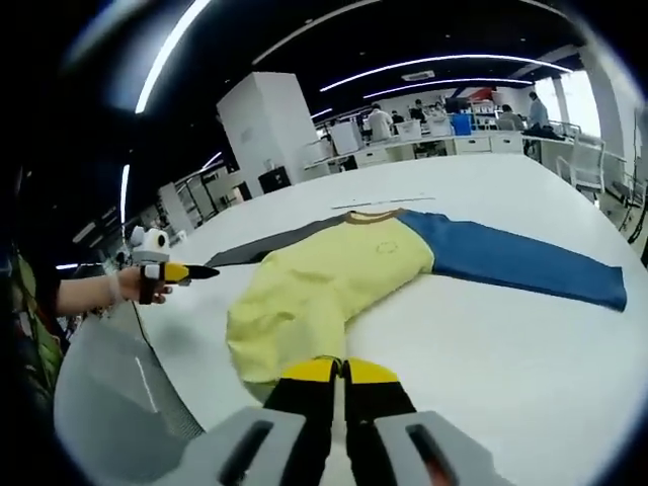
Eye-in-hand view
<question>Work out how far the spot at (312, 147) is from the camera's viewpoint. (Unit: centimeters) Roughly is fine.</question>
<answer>250</answer>
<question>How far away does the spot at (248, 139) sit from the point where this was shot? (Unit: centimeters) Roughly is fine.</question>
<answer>262</answer>
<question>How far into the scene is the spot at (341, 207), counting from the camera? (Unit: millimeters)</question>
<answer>586</answer>
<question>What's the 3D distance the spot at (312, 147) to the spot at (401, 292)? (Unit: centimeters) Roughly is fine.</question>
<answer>274</answer>
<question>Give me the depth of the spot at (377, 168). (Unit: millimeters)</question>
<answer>961</answer>
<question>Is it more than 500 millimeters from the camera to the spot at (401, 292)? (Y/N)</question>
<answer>N.</answer>
